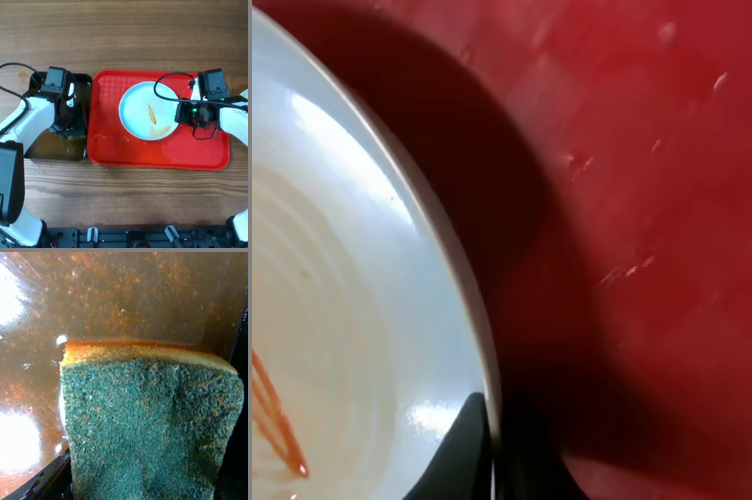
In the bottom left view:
### Work out how far the gripper fingertips are from the green sponge at x=149, y=417. A rough figure will do. Answer in a sentence.
Measured from the fingertips, the green sponge at x=149, y=417 is 35 mm away.

